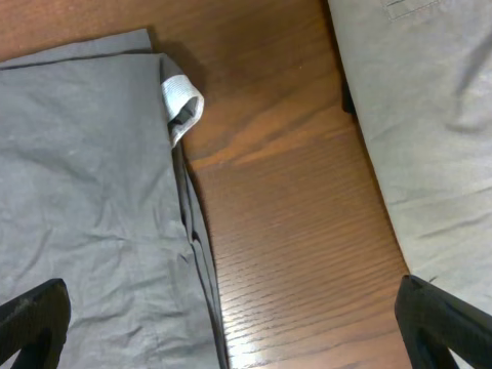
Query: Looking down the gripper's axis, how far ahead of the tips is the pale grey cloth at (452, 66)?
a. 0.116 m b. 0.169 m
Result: b
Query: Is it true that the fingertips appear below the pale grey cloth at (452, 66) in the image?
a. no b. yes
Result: b
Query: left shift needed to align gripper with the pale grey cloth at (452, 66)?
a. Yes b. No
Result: b
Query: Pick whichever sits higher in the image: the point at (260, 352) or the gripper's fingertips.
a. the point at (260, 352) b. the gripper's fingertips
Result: b
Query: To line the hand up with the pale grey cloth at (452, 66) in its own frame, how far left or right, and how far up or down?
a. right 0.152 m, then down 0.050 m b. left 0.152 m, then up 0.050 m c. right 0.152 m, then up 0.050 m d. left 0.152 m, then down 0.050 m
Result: c
